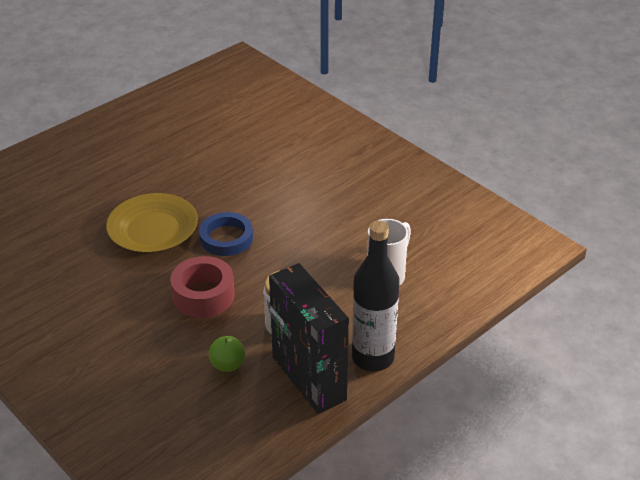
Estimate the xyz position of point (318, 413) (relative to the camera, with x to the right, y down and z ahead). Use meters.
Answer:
(-0.003, 0.291, 1.770)

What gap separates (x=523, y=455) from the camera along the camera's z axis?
8.113 ft

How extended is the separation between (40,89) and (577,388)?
6.874 feet

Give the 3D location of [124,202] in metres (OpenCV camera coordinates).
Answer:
(-0.400, -0.077, 2.159)

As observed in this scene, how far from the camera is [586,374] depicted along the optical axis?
104.76 inches

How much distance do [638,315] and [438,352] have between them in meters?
1.136

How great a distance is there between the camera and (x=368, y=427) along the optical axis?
2.536 metres

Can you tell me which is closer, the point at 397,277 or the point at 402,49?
the point at 397,277

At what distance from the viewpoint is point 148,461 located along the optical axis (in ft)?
5.578

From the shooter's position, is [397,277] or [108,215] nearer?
[397,277]

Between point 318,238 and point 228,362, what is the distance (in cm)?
39.9

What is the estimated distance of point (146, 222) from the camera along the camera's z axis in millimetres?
2140

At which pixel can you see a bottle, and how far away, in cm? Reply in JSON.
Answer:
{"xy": [375, 304], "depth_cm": 173.5}

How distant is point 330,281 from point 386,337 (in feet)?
0.836

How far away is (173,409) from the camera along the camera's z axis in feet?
5.842

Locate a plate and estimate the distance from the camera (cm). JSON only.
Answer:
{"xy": [152, 222], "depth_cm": 214.0}

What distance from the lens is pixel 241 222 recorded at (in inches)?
83.20

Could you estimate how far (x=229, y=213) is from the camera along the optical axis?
2.130 m

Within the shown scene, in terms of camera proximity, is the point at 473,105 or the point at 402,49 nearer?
the point at 473,105
